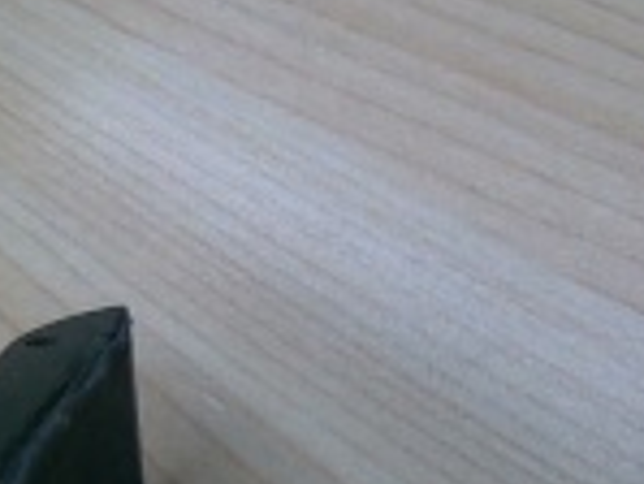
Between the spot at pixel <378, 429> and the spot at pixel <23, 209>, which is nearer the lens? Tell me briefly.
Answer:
Pretty sure it's the spot at pixel <378, 429>.
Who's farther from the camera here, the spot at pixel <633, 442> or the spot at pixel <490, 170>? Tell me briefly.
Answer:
The spot at pixel <490, 170> is further away.
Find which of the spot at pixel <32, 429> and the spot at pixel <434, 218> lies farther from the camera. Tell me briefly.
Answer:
That would be the spot at pixel <434, 218>.
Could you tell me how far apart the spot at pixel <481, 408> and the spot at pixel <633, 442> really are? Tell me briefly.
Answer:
It comes to 1.8 cm.
